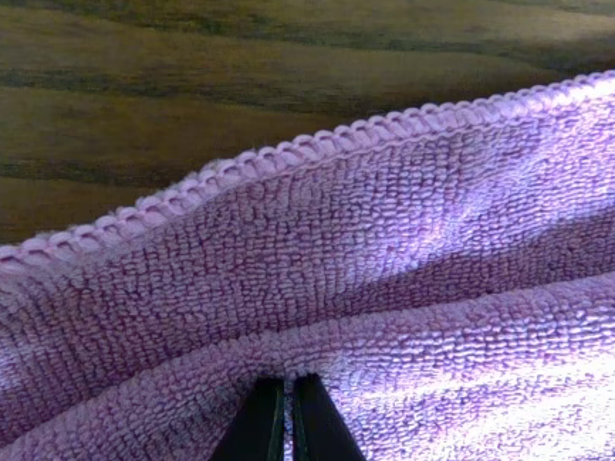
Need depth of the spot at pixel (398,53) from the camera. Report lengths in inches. 2.9 inches
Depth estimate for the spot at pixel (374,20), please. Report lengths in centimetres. 7.1 centimetres
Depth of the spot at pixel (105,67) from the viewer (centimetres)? 6.4 centimetres
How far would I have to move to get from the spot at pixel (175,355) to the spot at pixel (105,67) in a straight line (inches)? 2.0 inches
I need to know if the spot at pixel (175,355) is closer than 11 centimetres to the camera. yes
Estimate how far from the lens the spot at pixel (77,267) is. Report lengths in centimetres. 7.1 centimetres
